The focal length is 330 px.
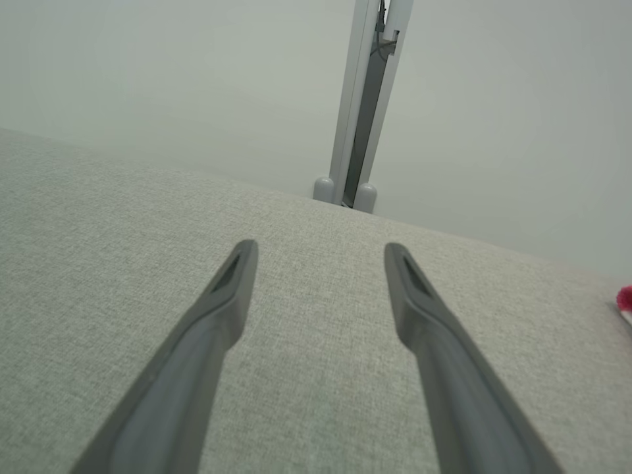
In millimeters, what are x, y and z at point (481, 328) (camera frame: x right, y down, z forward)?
(101, 56, 193)

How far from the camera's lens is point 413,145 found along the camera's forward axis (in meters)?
0.568

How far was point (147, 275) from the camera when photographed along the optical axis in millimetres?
192

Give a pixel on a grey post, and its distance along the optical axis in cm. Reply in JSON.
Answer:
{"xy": [362, 99], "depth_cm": 55.8}

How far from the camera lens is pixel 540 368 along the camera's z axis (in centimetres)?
17.4

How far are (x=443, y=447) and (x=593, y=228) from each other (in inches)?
27.18

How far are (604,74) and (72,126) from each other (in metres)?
0.999

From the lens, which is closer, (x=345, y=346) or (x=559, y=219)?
(x=345, y=346)

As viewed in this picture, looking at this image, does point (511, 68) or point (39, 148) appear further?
point (511, 68)

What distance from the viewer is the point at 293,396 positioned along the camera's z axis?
0.143 meters

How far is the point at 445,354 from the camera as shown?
0.222 feet

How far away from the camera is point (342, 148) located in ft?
1.957

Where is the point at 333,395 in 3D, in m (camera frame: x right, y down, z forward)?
(0.008, 0.072, 0.145)

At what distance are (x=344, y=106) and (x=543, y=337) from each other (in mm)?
471

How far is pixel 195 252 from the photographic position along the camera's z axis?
21.6cm

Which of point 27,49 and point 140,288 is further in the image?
point 27,49

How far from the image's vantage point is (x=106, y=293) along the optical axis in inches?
6.95

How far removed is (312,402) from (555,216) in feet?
2.027
